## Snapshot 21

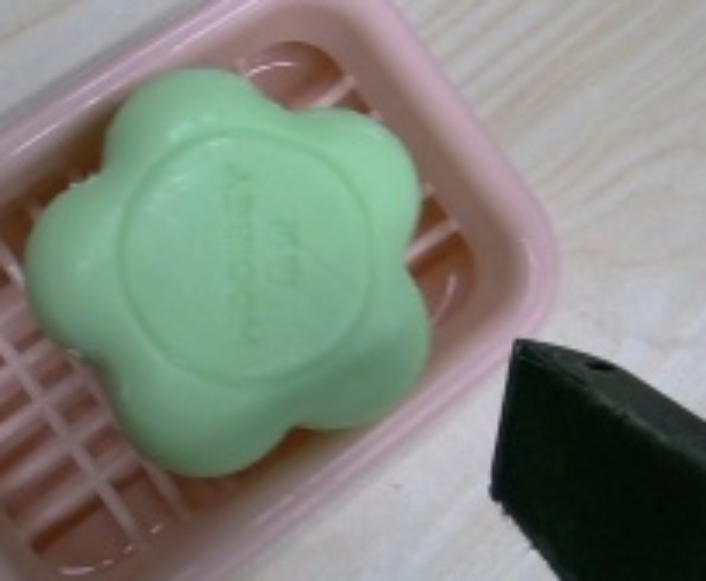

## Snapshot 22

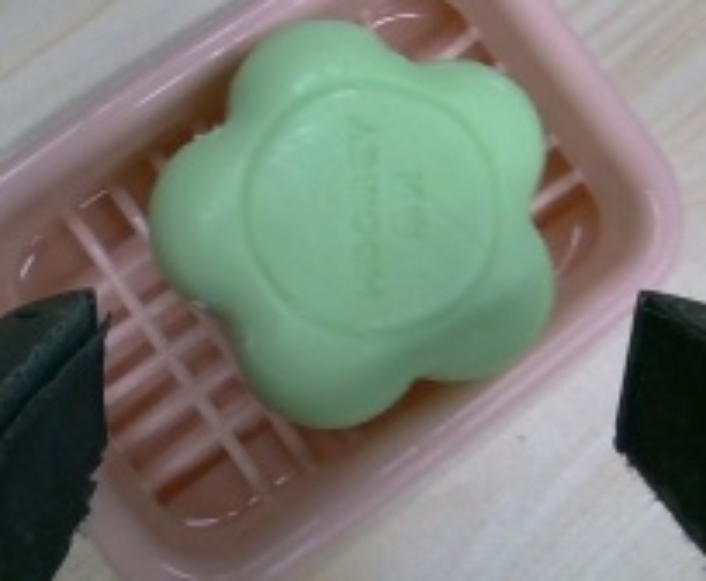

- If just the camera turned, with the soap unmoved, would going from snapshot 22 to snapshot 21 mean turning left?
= no
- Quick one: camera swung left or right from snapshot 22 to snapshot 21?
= right
